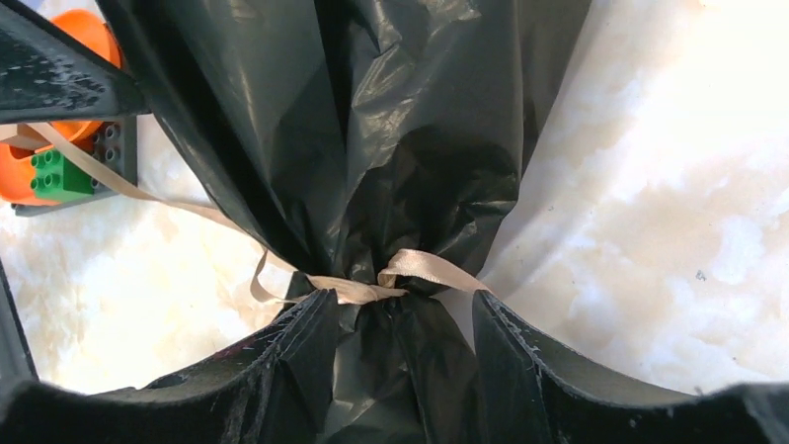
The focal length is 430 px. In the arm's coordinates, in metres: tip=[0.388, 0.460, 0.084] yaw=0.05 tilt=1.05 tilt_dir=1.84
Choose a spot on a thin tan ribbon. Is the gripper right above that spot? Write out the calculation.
Thin tan ribbon: at (420, 264)
Going straight down, the gripper lands at: (430, 299)
Offset right in the picture ≈ 0.005 m (measured parallel to the ground, though from here the point appears left of the landing spot)
Offset up in the picture ≈ 0.012 m
Picture right, in the arm's axes = (cos(yaw), sin(yaw)) = (cos(0.05), sin(0.05)) = (0.999, 0.050)
Picture up, in the arm's axes = (-sin(yaw), cos(yaw)) = (-0.050, 0.999)
Move = offset right × picture right + offset up × picture up = 0.005 × (0.999, 0.050) + 0.012 × (-0.050, 0.999) = (0.004, 0.012) m
New position = tip + move = (0.388, 0.460) + (0.004, 0.012) = (0.392, 0.472) m
Length of the move = √(0.004² + 0.012²) = 0.013 m
Lined up (within 0.02 m)? 0.013 < 0.02, so yes
